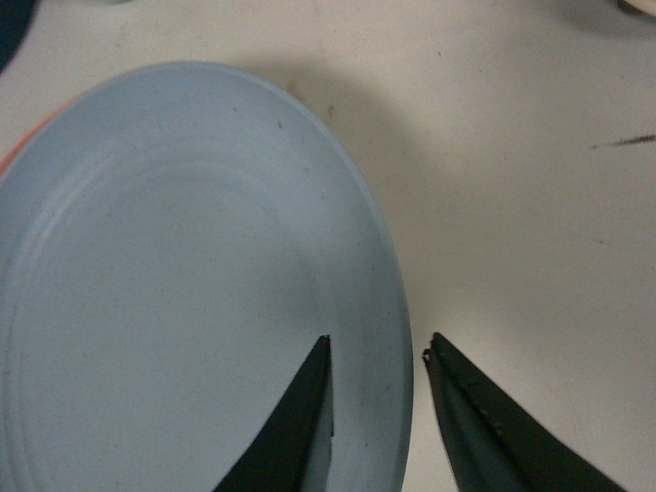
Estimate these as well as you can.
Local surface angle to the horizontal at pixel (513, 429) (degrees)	60
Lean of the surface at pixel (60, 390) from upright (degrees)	81
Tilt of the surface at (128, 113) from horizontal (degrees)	41
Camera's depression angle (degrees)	68
